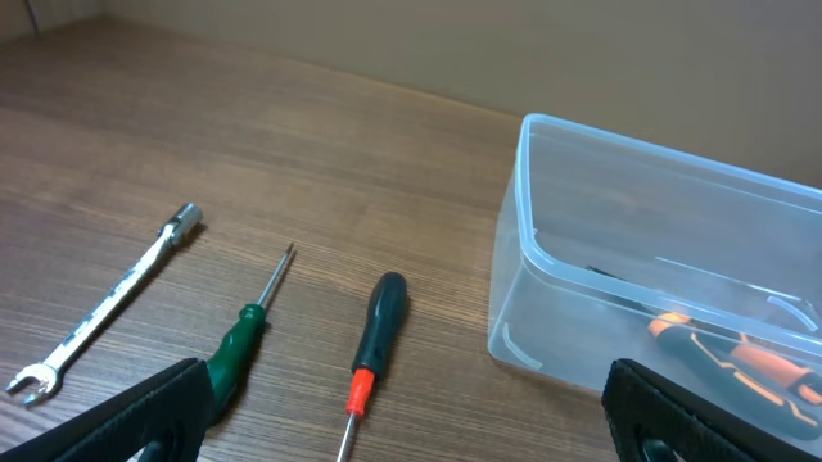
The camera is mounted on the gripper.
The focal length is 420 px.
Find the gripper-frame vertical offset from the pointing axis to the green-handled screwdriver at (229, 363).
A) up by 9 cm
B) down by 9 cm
B) down by 9 cm

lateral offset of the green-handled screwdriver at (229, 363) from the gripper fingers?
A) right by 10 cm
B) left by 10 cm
B) left by 10 cm

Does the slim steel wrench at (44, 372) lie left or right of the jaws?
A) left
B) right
A) left

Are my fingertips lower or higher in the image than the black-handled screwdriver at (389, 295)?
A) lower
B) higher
A) lower

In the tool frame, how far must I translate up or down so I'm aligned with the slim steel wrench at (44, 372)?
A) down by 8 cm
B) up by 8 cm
A) down by 8 cm

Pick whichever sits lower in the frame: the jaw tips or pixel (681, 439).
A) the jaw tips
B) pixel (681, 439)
B) pixel (681, 439)

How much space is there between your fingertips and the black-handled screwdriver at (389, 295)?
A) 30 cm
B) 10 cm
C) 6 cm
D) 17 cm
D) 17 cm

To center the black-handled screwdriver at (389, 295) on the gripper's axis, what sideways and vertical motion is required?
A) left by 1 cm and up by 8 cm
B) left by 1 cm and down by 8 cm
B) left by 1 cm and down by 8 cm

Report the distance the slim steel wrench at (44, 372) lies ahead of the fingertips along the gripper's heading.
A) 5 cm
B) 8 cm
B) 8 cm

